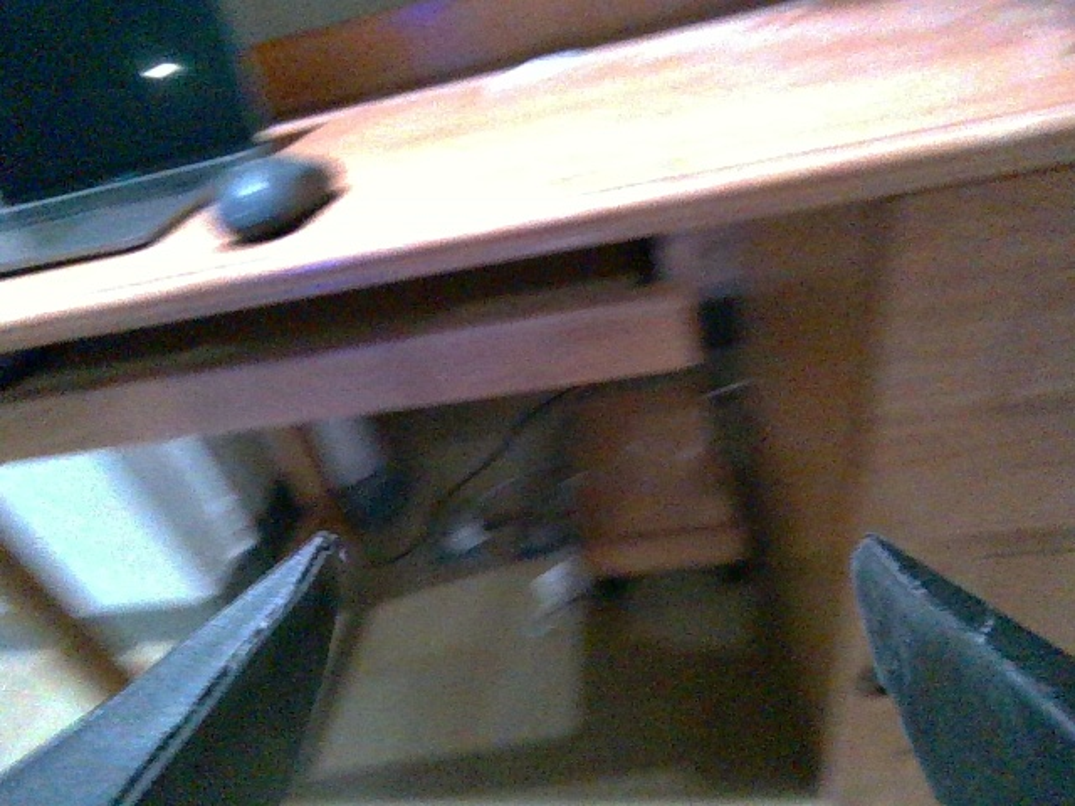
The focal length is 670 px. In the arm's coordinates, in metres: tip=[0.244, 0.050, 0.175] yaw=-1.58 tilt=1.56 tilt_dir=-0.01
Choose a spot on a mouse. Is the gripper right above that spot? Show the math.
Mouse: at (266, 193)
Going straight down, the gripper lands at: (628, 705)
Error right in the image ≈ -0.173 m
Error up in the image ≈ 0.337 m
Image right, in the arm's axes = (cos(yaw), sin(yaw)) = (cos(-1.58), sin(-1.58)) = (-0.009, -1.000)
Image up, in the arm's axes = (-sin(yaw), cos(yaw)) = (1.000, -0.009)
Move = error right × image right + error up × image up = -0.173 × (-0.009, -1.000) + 0.337 × (1.000, -0.009) = (0.339, 0.170) m
Goal = tip + move = (0.244, 0.050) + (0.339, 0.170) = (0.583, 0.220) m
Distance to move = √(0.339² + 0.170²) = 0.379 m
Lined up (within 0.02 m)? 0.379 ≥ 0.02, so no
